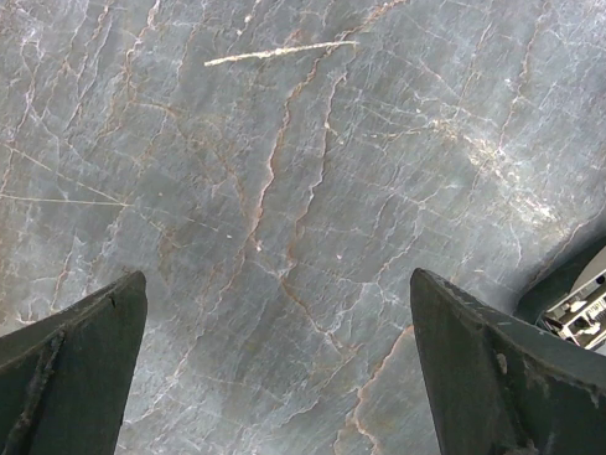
Looking at this photo, is the spot at pixel x=27, y=407 or the spot at pixel x=242, y=336 farther from where the picture was taken?
spot at pixel x=242, y=336
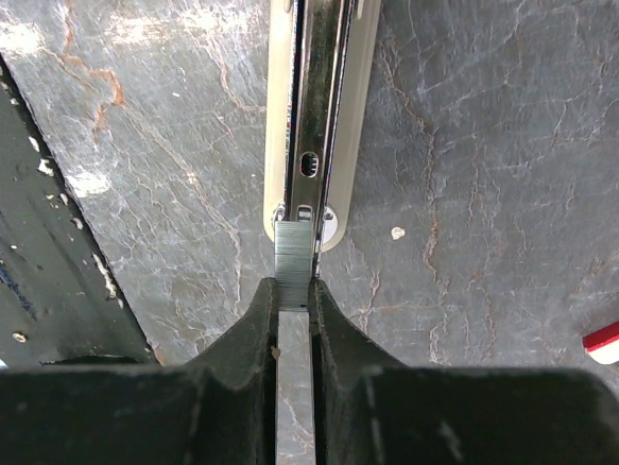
Looking at this photo, is the spot at pixel x=157, y=269 or the spot at pixel x=22, y=148 farther from where the picture was taken?
spot at pixel x=157, y=269
